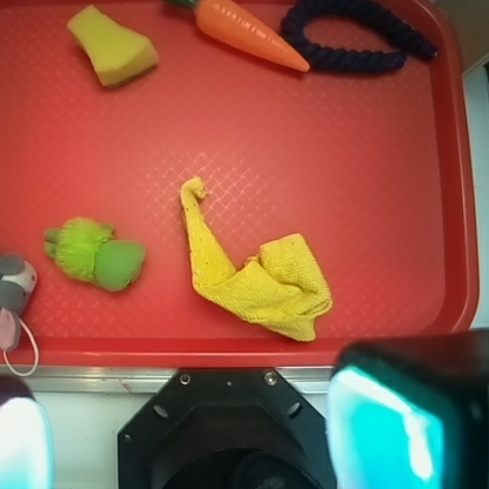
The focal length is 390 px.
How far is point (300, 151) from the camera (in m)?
0.298
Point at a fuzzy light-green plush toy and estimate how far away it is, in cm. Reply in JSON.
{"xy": [96, 254], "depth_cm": 26.8}
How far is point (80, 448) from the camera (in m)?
0.289
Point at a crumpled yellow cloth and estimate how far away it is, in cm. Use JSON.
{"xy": [261, 279], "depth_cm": 25.1}
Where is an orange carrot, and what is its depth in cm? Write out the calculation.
Pixel: (248, 32)
Edges: (225, 44), (245, 9)
Size in pixels = sqrt((245 - 225)^2 + (44 - 9)^2) = 40 px
Physical size: about 2.9 cm
Depth = focal length * physical size / size in pixels = 390 * 2.9 / 40 = 28.3 cm
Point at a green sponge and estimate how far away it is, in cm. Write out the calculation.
Pixel: (111, 46)
Edges: (87, 56), (131, 30)
Size in pixels = sqrt((131 - 87)^2 + (56 - 30)^2) = 51 px
Physical size: about 3.9 cm
Depth = focal length * physical size / size in pixels = 390 * 3.9 / 51 = 29.8 cm
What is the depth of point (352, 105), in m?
0.301
